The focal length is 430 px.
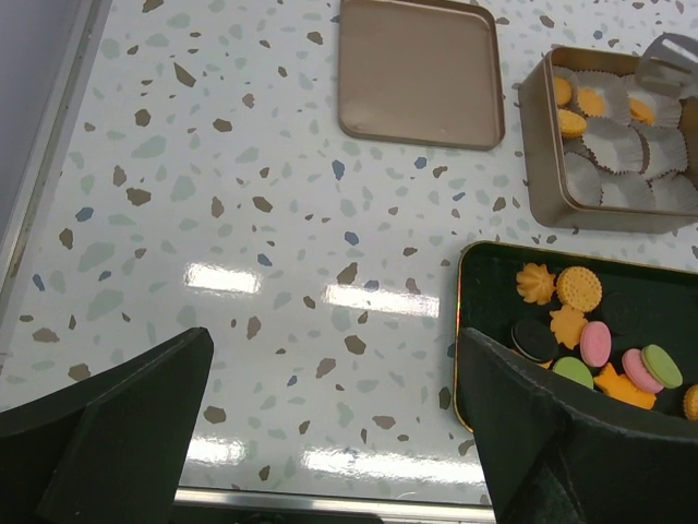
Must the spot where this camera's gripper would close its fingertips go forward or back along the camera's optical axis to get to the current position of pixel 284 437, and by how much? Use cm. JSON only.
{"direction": "forward", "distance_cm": 21.7}

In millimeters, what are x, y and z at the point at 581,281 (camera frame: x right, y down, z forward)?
(231, 16, 432)

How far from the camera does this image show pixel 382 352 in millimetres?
397

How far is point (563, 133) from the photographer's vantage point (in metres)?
0.444

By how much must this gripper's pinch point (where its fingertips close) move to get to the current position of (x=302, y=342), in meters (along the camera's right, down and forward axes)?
(-0.040, 0.045, 0.238)

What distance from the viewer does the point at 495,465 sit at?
0.360 feet

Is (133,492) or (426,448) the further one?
(426,448)

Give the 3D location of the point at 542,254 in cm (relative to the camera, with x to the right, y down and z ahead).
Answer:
(18.9, -1.1, 42.8)

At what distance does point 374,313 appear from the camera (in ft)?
1.325

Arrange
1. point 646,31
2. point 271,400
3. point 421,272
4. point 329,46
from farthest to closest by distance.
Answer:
point 646,31 > point 329,46 > point 421,272 > point 271,400

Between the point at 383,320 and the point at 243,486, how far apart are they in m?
0.185

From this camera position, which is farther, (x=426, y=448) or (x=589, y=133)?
(x=589, y=133)

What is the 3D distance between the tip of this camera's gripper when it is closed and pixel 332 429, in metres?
0.256

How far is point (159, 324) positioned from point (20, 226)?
0.151 meters

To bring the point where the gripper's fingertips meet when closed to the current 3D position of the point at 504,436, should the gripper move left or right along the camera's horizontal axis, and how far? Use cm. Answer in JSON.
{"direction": "right", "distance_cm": 4.4}

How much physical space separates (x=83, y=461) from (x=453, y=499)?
0.372 meters

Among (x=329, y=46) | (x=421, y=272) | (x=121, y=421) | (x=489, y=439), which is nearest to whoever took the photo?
(x=121, y=421)

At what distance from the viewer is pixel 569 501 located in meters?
0.073

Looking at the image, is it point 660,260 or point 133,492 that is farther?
point 660,260

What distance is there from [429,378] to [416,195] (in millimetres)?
182

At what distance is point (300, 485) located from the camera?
359mm

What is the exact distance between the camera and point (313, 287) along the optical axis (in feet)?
1.311

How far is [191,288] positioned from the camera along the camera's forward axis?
38.1 centimetres

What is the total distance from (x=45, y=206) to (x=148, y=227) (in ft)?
0.299

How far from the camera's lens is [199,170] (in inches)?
16.01

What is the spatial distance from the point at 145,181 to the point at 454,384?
342 millimetres

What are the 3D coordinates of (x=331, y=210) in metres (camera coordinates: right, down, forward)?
(-0.025, -0.055, 0.420)
